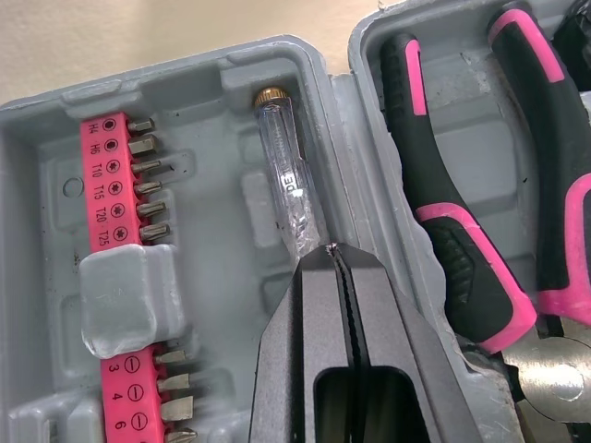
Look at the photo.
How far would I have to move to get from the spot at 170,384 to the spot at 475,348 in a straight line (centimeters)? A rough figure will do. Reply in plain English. The spot at 170,384 and the spot at 475,348 sit about 9 centimeters from each other.
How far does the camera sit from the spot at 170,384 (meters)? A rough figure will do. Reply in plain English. The estimated depth of the spot at 170,384 from the camera is 0.10 meters.
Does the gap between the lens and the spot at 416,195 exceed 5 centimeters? yep
